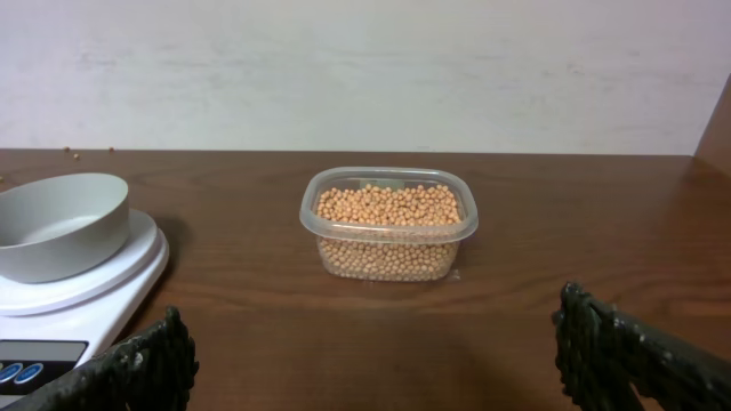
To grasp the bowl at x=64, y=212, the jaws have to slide left.
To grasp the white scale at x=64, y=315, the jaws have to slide left.
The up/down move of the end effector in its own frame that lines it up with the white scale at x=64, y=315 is 5.0 inches down.
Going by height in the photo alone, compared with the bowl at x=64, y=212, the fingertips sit lower.
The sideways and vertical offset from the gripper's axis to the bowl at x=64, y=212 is 11.5 inches left and 3.4 inches down.
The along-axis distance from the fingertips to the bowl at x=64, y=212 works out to 9.8 inches.
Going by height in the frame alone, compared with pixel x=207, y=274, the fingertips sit lower.
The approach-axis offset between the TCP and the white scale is 5.9 inches.
